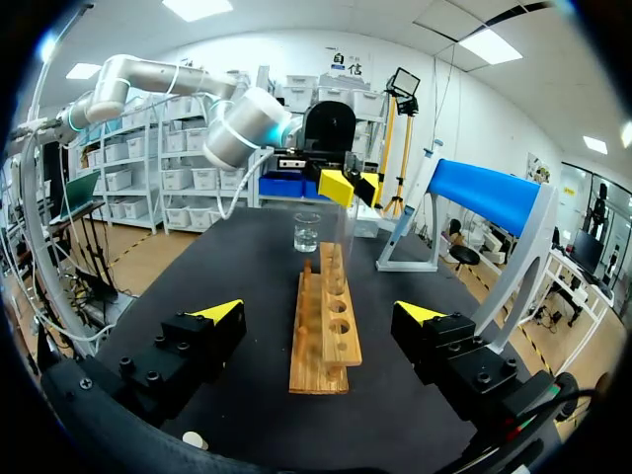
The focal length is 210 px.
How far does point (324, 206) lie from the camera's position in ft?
7.413

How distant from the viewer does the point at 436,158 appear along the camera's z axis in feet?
1.082

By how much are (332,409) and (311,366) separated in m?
0.061

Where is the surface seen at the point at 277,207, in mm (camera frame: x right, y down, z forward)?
(-463, -262, 2247)

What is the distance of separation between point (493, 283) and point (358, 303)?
234.9 cm

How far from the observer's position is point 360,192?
0.662ft

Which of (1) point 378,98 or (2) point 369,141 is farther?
(2) point 369,141

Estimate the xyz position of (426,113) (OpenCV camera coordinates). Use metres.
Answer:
(1.325, -1.485, 2.056)

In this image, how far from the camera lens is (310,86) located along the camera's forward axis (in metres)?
1.622

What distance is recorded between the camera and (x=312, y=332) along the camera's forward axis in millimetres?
268

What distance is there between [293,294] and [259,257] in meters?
0.153

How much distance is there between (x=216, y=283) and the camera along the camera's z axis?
35.9 centimetres

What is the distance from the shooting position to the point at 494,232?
230.9cm

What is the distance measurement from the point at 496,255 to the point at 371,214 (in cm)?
260.6

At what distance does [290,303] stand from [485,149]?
340.7cm

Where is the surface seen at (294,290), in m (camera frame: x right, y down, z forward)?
(-0.047, 0.109, 0.374)

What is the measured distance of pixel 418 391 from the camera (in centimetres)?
18.4

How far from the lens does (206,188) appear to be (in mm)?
1905

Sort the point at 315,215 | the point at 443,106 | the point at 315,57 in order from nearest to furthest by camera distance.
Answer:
the point at 315,215 → the point at 315,57 → the point at 443,106

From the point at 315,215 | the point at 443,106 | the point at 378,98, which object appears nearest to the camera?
the point at 315,215

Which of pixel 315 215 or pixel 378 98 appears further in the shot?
pixel 378 98

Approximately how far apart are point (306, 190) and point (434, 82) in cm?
224.1

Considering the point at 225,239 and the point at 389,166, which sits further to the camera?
the point at 389,166
